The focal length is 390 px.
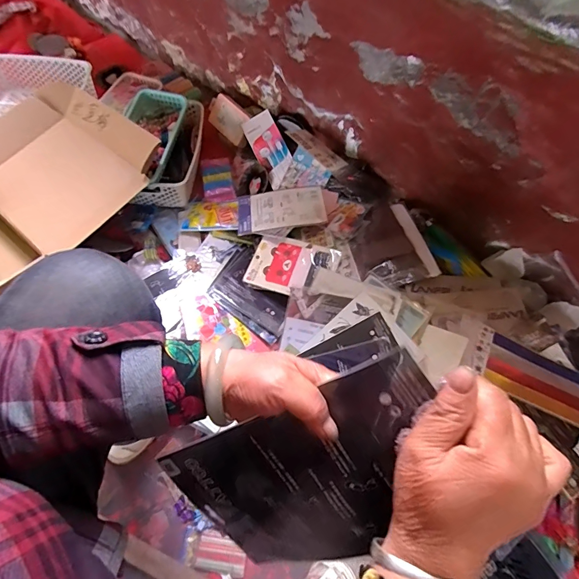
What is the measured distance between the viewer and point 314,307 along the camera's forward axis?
0.756m

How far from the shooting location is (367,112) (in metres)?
0.815

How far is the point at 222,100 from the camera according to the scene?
0.995 metres

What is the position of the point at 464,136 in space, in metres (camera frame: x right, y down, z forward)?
(0.320, -0.279, 0.706)

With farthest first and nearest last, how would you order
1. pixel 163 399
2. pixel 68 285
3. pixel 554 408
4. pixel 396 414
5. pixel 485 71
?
1. pixel 554 408
2. pixel 485 71
3. pixel 68 285
4. pixel 163 399
5. pixel 396 414

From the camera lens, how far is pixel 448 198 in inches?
34.45

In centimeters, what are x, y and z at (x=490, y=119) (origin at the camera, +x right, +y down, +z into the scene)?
(34.0, -28.8, 65.5)

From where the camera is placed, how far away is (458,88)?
2.145ft

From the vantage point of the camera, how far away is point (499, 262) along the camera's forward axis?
2.648ft

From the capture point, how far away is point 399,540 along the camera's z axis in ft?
0.741

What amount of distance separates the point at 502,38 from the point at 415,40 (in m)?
0.140

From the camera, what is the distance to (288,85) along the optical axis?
35.44 inches

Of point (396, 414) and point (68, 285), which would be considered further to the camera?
point (68, 285)

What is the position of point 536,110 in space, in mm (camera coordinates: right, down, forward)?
(383, -278, 600)

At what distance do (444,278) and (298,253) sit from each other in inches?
11.49

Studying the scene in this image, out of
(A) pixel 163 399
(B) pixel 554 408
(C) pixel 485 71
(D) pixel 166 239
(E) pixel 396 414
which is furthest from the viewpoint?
(D) pixel 166 239

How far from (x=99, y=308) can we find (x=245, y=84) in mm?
838

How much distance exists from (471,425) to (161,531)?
0.660m

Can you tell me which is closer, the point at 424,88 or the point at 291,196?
the point at 424,88

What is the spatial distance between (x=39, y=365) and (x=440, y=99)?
722 mm

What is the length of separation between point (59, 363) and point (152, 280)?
0.514 meters

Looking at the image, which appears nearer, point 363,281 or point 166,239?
point 363,281

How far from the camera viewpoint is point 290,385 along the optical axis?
27.2 centimetres
